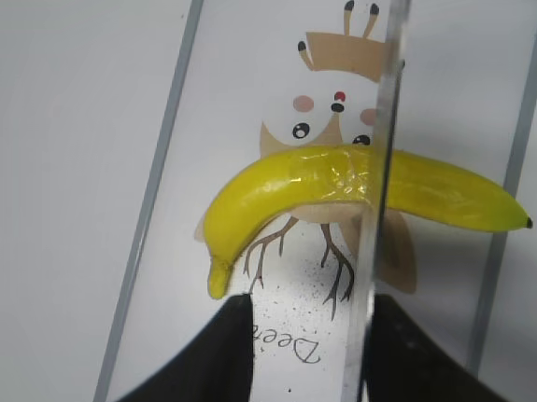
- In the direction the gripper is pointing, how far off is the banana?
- 131 millimetres.
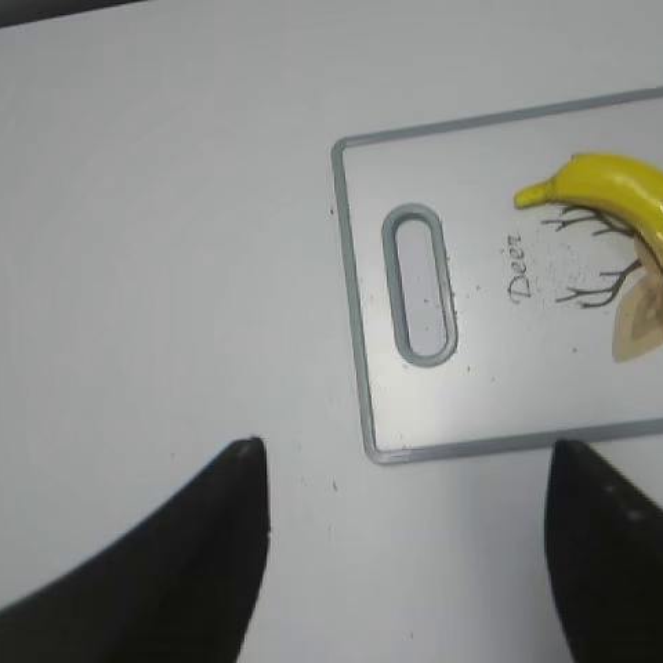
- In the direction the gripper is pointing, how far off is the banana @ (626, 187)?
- 303 millimetres.
